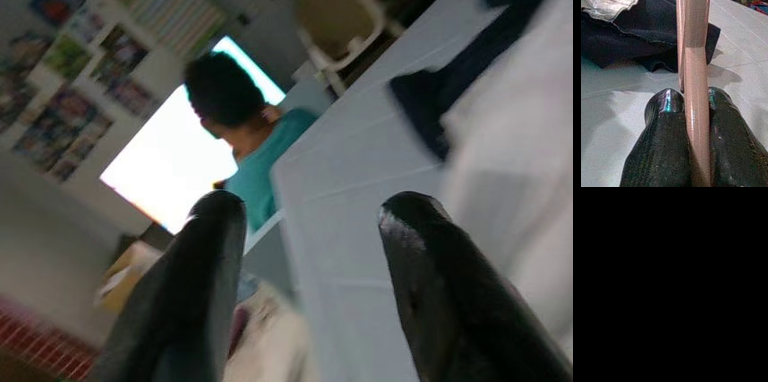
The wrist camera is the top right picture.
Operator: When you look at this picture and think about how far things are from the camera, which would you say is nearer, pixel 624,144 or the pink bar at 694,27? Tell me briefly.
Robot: the pink bar at 694,27
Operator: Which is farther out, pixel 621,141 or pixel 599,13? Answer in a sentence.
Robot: The more distant is pixel 599,13.
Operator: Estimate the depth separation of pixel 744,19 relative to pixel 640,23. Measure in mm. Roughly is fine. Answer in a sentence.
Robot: Pixel 744,19 is farther by 340 millimeters.
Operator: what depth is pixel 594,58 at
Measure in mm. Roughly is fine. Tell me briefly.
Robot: Looks like 221 millimeters.
